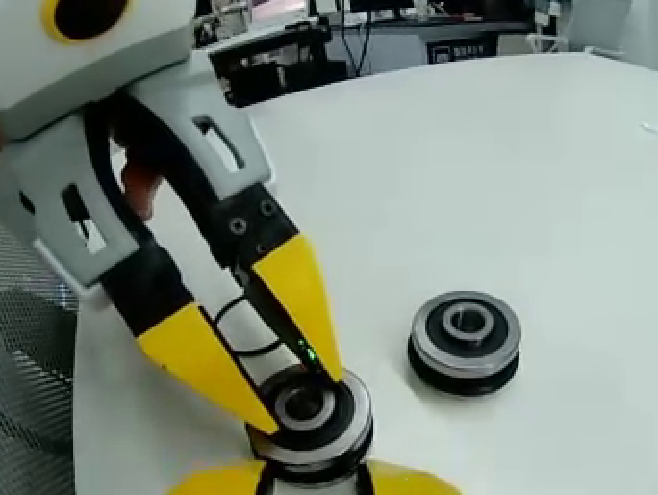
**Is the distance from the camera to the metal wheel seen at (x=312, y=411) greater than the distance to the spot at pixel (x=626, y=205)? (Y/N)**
N.

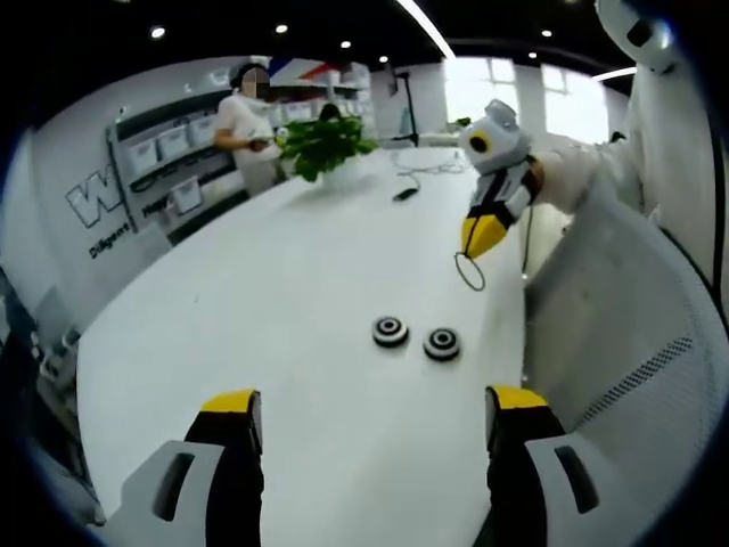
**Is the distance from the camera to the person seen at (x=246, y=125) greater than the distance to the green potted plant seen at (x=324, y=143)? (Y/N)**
Y.

